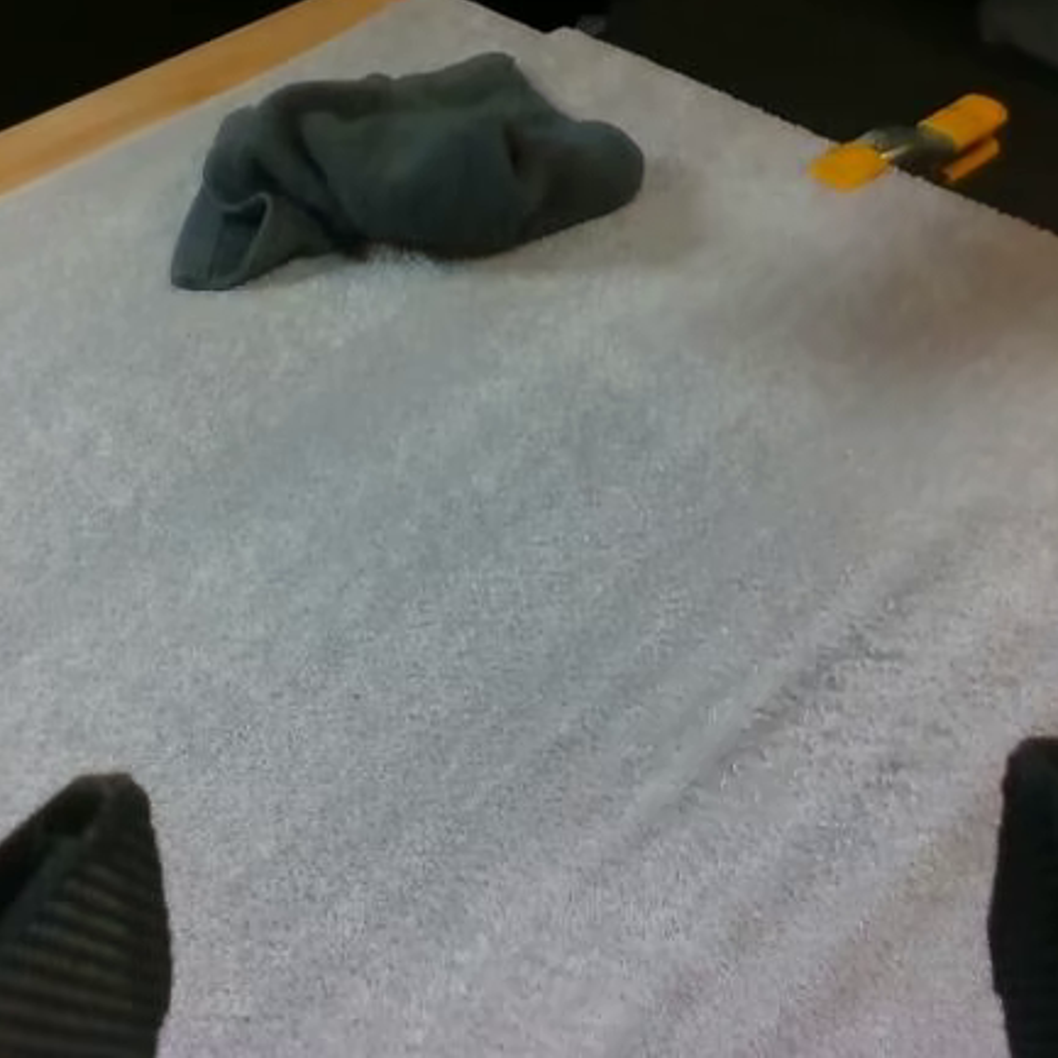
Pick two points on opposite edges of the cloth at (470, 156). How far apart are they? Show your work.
Physical span ~ 20.1 cm
Endpoints: (194, 201), (621, 132)
Span in the image = sqrt((621 - 194)**2 + (201 - 132)**2) = 433 px
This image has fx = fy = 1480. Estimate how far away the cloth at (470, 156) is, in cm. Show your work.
Distance from the camera = focal length * physical span / span in the image = 1480 * 20.1 / 433 = 68.7 cm
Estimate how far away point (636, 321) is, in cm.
64.3
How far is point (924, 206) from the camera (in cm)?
72.1
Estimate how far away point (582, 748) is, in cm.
48.1
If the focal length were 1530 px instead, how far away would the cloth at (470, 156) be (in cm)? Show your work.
Distance from the camera = focal length * physical span / span in the image = 1530 * 20.1 / 433 = 71.0 cm
